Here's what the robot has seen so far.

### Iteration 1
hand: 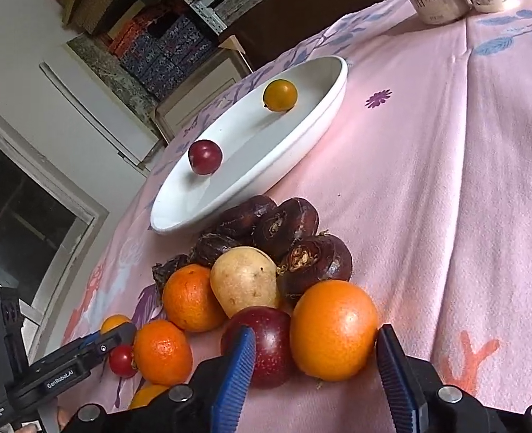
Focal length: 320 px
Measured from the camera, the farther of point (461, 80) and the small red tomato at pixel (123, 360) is the small red tomato at pixel (123, 360).
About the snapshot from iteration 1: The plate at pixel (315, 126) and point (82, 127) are 153 cm apart.

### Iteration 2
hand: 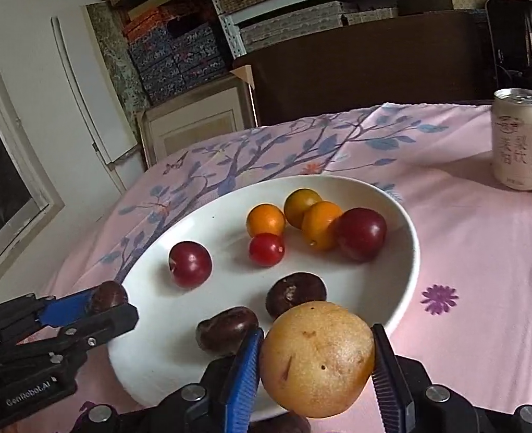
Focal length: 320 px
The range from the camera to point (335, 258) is 25 cm.
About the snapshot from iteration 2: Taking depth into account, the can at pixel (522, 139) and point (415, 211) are 12 cm apart.
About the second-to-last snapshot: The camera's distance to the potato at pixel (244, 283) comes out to 16 cm.
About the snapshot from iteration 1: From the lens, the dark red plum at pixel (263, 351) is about 12 cm away.
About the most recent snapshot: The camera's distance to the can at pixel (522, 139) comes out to 21 cm.
